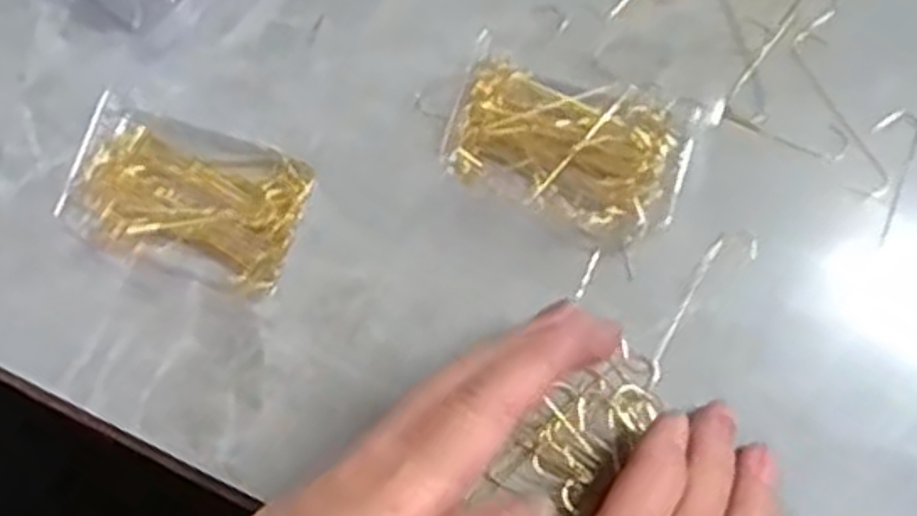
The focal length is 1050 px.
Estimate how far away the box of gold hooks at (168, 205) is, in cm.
35.5
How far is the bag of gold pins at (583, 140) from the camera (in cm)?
35.5
